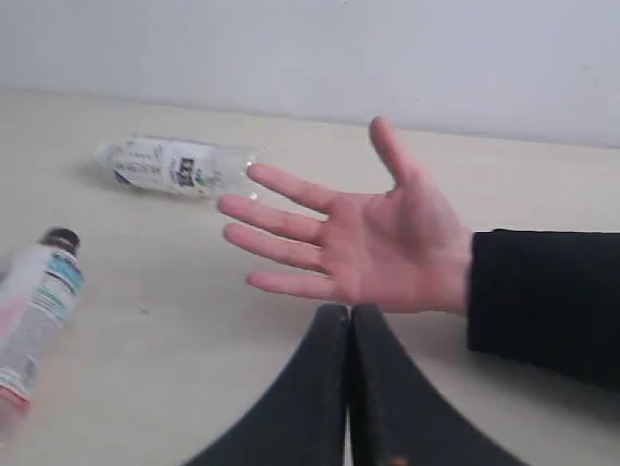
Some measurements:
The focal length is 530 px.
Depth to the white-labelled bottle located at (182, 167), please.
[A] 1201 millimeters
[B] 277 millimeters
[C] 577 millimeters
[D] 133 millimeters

[C] 577 millimeters

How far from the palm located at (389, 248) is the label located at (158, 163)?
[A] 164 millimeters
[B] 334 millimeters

[B] 334 millimeters

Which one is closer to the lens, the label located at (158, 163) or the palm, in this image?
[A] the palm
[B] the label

[A] the palm

